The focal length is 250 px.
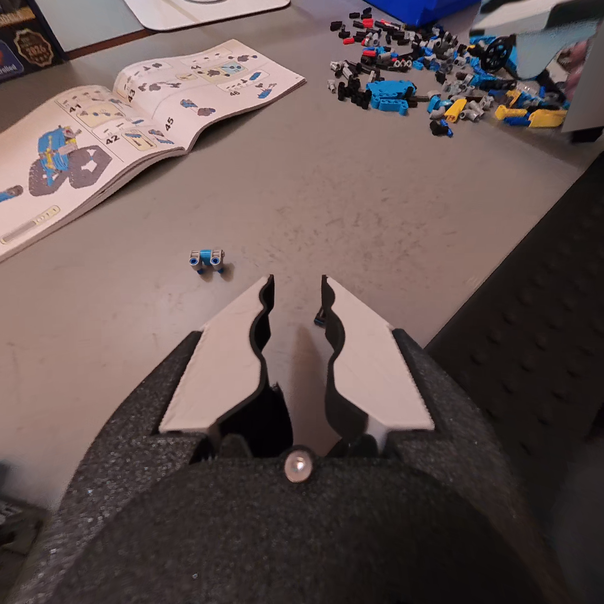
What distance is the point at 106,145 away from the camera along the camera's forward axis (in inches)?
8.96

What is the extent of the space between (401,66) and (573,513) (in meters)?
0.47

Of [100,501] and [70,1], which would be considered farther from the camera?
[70,1]

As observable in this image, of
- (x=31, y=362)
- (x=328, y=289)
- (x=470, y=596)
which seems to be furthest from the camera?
(x=31, y=362)

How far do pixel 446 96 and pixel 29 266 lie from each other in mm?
472

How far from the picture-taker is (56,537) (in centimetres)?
4.5

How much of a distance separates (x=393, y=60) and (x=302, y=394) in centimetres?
43.2

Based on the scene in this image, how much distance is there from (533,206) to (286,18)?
425mm

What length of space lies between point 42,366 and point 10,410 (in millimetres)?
28

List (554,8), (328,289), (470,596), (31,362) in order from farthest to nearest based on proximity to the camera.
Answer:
1. (554,8)
2. (31,362)
3. (328,289)
4. (470,596)

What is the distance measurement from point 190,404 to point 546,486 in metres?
0.20

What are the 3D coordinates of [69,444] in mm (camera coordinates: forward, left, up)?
(152, 139, -85)

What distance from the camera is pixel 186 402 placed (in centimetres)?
6.8

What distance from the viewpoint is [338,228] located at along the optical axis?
0.23 metres

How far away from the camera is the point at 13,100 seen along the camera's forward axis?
10.48 inches

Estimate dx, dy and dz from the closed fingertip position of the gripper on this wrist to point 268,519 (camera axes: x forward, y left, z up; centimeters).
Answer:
(-10.8, 0.6, -5.3)

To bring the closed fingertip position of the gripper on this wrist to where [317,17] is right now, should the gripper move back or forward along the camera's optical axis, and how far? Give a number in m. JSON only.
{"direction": "forward", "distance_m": 0.225}

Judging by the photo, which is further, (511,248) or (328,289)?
(511,248)

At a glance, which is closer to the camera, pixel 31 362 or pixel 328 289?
pixel 328 289

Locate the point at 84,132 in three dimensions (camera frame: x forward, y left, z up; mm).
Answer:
(233, 200, 155)

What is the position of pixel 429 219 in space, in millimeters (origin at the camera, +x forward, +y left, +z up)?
(238, -120, 78)

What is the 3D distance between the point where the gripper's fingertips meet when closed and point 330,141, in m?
0.20

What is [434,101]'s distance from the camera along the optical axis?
290mm

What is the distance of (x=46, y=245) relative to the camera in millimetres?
203

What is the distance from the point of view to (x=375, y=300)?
0.20m

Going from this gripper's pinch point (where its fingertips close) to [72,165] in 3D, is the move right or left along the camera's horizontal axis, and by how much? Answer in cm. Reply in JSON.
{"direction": "left", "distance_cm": 20.2}

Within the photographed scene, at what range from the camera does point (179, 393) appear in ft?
0.23
